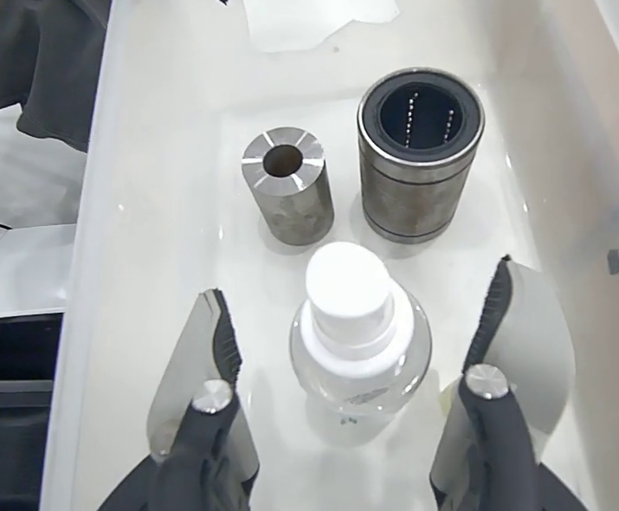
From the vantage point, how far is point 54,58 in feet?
1.535

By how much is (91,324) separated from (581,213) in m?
0.190

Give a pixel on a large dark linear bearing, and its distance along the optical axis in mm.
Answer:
(420, 159), 158 mm

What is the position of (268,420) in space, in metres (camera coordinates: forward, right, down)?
(0.196, -0.021, 0.080)

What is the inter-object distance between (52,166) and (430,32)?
1.141m

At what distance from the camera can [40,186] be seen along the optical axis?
109.6 centimetres

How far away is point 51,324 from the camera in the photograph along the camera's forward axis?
20.36 inches

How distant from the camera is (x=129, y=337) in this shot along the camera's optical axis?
6.28 inches

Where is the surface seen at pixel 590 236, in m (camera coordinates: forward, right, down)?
(0.160, 0.117, -0.008)

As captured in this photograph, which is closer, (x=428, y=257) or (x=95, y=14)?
(x=428, y=257)

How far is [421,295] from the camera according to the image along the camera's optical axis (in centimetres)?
20.9

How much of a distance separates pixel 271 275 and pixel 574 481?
178 mm

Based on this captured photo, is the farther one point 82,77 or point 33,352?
point 33,352

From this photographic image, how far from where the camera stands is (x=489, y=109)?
248mm

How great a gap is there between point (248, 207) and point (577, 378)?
196 mm

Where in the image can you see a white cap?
[353,342]

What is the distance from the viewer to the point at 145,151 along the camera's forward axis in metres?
0.195

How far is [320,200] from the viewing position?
0.665ft

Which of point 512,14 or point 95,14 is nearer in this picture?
point 512,14
